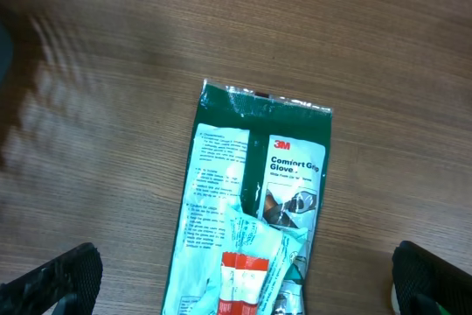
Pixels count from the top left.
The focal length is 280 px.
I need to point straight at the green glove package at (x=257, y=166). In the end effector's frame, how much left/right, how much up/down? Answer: 0.007 m right, 0.054 m down.
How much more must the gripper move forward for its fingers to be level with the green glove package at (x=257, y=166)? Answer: Roughly 0.168 m.
